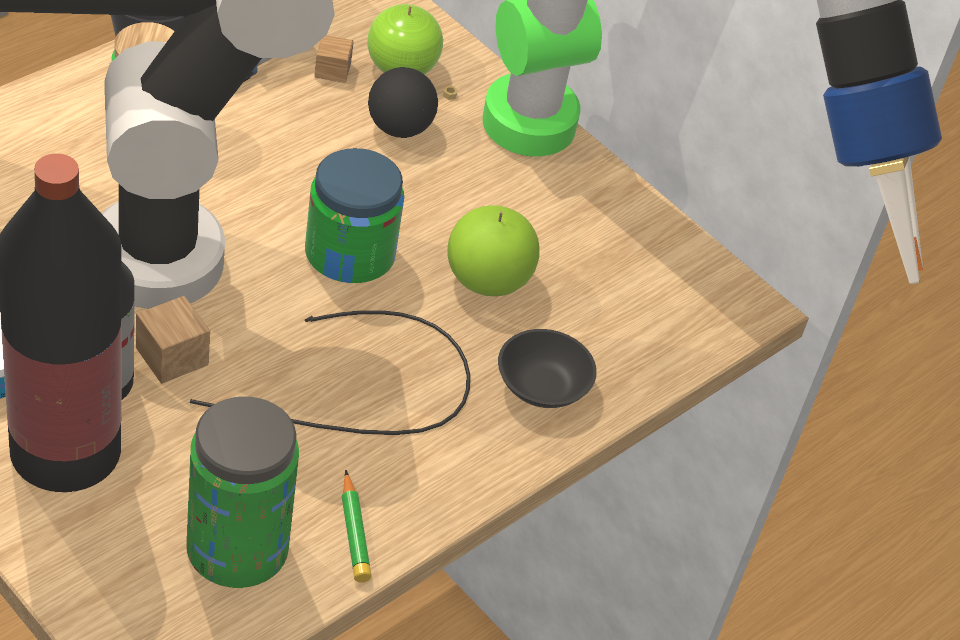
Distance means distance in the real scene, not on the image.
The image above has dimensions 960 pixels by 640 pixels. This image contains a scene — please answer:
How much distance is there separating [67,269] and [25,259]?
0.098 ft

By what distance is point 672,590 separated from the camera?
2220 millimetres

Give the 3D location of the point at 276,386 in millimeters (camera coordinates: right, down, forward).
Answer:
(-171, 56, 1642)

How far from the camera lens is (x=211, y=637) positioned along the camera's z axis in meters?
1.469

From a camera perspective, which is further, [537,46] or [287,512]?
[537,46]

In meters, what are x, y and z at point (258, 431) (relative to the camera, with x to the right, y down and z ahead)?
(-0.161, 0.081, 1.421)

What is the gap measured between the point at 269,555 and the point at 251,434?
0.370 feet

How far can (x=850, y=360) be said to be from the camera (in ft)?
9.817

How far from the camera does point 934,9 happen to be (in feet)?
5.129

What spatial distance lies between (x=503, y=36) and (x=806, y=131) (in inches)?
11.74

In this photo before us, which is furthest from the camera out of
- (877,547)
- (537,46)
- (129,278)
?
(877,547)

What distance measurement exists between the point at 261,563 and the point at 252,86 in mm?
584

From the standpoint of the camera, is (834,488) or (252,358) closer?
(252,358)

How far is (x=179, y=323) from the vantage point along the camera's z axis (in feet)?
5.296

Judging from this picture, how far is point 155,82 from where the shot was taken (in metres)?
1.543

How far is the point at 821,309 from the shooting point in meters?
1.821

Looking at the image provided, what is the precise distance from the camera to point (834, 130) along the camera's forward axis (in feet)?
4.360
